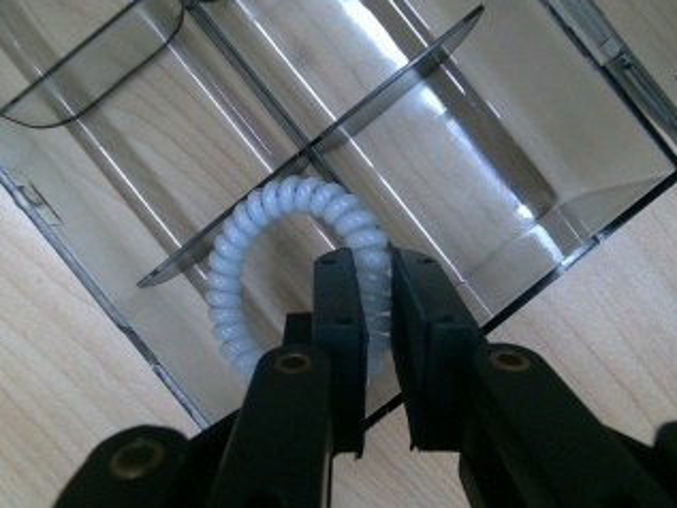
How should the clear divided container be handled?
Hold it gently by its outer walls, as thin rigid plastic may crack under excessive force.
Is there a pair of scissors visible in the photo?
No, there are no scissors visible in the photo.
Between the spot at pixel x=483, y=432 and the box at pixel x=564, y=159, which is further from where the shot was taken?
the box at pixel x=564, y=159
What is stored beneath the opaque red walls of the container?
The container's walls are transparent, not red.
Say which is more distant from the camera: the spot at pixel x=673, y=331 or the spot at pixel x=534, y=374.
the spot at pixel x=673, y=331
Which is the closer of the two, the spot at pixel x=372, y=62 or the spot at pixel x=60, y=77?
the spot at pixel x=60, y=77
